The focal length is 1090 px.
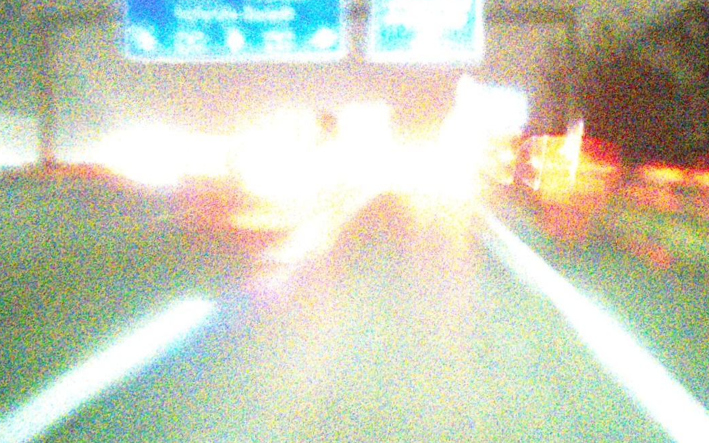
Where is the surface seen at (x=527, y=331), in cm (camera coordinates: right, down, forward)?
(149, 90, 936)

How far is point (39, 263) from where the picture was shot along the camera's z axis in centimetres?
1541

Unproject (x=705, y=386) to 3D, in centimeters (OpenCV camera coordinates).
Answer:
(234, 105, 718)

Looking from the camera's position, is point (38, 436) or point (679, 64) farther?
point (679, 64)

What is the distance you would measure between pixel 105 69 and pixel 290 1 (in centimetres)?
812

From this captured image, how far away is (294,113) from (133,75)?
22.7 ft

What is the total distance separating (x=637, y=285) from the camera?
12742 millimetres

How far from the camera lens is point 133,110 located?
1834 inches

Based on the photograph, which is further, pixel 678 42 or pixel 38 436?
pixel 678 42

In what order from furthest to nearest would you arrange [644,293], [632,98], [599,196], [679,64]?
[632,98] → [679,64] → [599,196] → [644,293]

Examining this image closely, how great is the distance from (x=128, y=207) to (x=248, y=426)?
135 ft

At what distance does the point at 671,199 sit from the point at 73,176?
3106cm

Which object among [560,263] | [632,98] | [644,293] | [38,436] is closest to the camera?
[38,436]

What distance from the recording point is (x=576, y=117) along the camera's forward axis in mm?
45715

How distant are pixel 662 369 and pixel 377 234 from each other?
127ft

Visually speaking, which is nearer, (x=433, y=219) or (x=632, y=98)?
(x=632, y=98)

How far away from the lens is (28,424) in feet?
21.1

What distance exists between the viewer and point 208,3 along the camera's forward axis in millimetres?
46173

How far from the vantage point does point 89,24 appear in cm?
4591

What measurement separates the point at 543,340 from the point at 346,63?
1480 inches

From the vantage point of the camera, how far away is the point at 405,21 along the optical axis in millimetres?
45611

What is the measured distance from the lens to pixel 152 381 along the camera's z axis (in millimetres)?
7473

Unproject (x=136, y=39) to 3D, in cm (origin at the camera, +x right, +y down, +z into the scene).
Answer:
(-911, -730, 4638)
